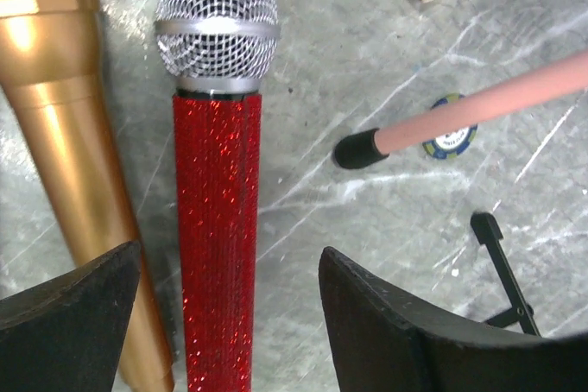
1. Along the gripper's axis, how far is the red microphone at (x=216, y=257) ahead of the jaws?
1.0 centimetres
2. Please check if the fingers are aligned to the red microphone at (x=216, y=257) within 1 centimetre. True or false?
False
